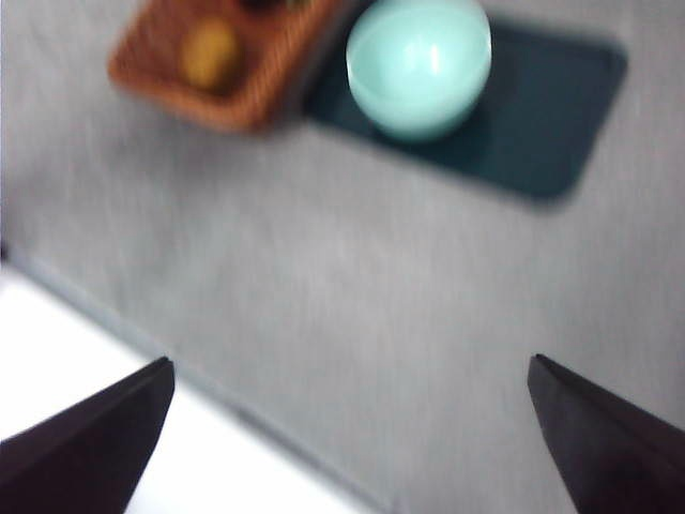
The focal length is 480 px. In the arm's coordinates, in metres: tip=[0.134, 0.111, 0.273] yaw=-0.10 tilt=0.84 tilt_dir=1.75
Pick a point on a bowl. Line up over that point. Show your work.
Bowl: pixel (420, 54)
Going straight down, the gripper lands at: (452, 438)
Offset right in the picture: about -0.002 m
Offset up in the picture: about 0.334 m
Picture right, in the arm's axes = (cos(yaw), sin(yaw)) = (cos(-0.10), sin(-0.10)) = (0.995, -0.100)
Picture up, in the arm's axes = (-sin(yaw), cos(yaw)) = (0.100, 0.995)
Move = offset right * picture right + offset up * picture up = -0.002 * (0.995, -0.100) + 0.334 * (0.100, 0.995) = (0.031, 0.333) m
Goal = tip + move = (0.134, 0.111) + (0.031, 0.333) = (0.165, 0.444) m
Length of the move = sqrt(0.031^2 + 0.333^2) = 0.334 m
Lined up to begin with (within 0.02 m)? 0.334 >= 0.02, so no
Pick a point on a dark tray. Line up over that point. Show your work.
Dark tray: pixel (527, 139)
Going straight down, the gripper lands at: (452, 438)
Offset right in the picture: about 0.081 m
Offset up in the picture: about 0.241 m
Picture right, in the arm's axes = (cos(yaw), sin(yaw)) = (cos(-0.10), sin(-0.10)) = (0.995, -0.100)
Picture up, in the arm's axes = (-sin(yaw), cos(yaw)) = (0.100, 0.995)
Move = offset right * picture right + offset up * picture up = 0.081 * (0.995, -0.100) + 0.241 * (0.100, 0.995) = (0.105, 0.232) m
Goal = tip + move = (0.134, 0.111) + (0.105, 0.232) = (0.239, 0.343) m
Length of the move = sqrt(0.105^2 + 0.232^2) = 0.255 m
Lined up to begin with (within 0.02 m)? 0.255 >= 0.02, so no
